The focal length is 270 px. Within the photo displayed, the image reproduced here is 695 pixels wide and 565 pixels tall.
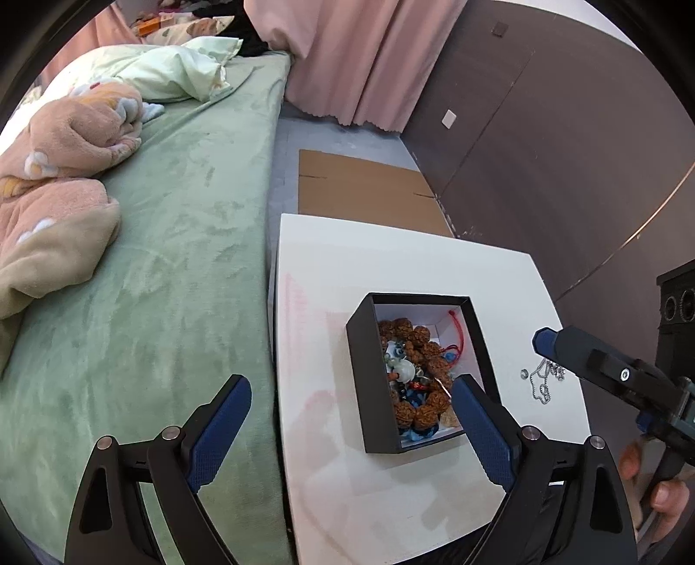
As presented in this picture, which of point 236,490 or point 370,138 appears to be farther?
point 370,138

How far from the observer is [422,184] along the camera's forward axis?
1282mm

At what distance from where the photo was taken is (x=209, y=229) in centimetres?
25.1

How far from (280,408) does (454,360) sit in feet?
0.523

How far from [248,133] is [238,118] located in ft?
0.242

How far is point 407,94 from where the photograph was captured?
3.906 feet

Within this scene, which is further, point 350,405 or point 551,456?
point 350,405

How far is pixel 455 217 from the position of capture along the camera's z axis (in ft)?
3.644

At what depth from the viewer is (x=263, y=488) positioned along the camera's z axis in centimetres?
15.5

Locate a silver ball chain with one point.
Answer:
(542, 383)

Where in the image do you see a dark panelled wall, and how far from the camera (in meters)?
(542, 131), 0.592 meters

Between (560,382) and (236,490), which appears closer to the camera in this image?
(236,490)

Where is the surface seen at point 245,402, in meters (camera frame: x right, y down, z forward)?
(-0.044, 0.042, 0.102)

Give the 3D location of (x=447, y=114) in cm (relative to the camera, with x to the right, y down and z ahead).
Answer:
(50.2, -96.8, 106.3)

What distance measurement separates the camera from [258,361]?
0.208 meters

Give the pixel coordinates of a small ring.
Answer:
(524, 371)

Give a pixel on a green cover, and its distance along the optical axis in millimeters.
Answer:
(173,282), 210 millimeters

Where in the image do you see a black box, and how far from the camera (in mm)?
(363, 383), 201 mm

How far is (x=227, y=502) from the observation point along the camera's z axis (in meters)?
0.140

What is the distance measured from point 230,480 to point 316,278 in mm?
196

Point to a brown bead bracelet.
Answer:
(416, 343)

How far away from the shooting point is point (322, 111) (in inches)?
50.51

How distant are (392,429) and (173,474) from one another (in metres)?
0.134
